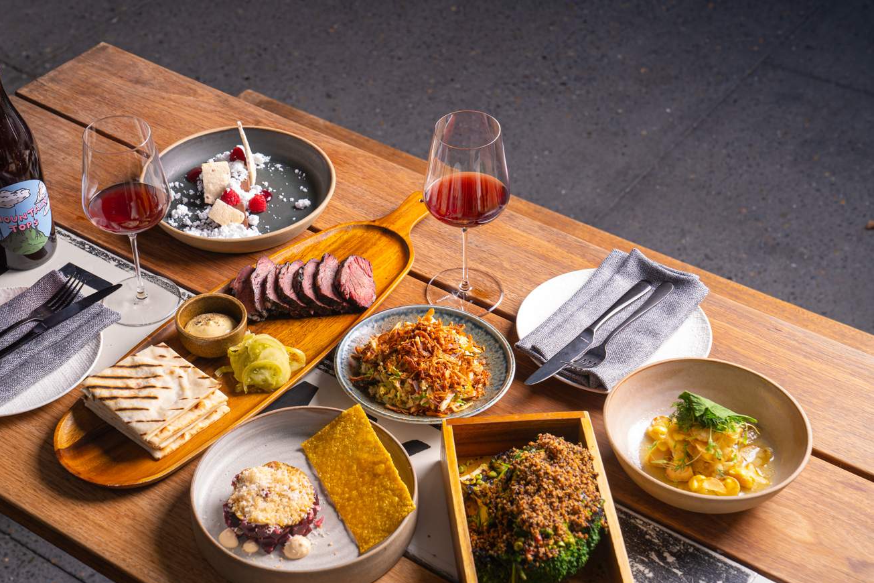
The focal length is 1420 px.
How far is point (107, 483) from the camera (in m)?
1.246
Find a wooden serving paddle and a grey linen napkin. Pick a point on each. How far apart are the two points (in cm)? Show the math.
Wooden serving paddle: at (301, 334), depth ≈ 139.7 cm
Grey linen napkin: at (14, 362), depth ≈ 134.1 cm
Offset in the image plane ≈ 27.0 cm
Depth offset = 139.7 - 134.1 = 5.6 cm
Total distance = √(offset in the image plane² + depth offset²) = √(27.0² + 5.6²) = 27.6 cm
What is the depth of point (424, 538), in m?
1.226
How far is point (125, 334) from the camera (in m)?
1.398
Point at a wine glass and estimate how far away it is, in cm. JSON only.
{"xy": [128, 208], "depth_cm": 135.9}
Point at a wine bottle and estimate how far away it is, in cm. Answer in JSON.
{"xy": [4, 165], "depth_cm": 141.4}
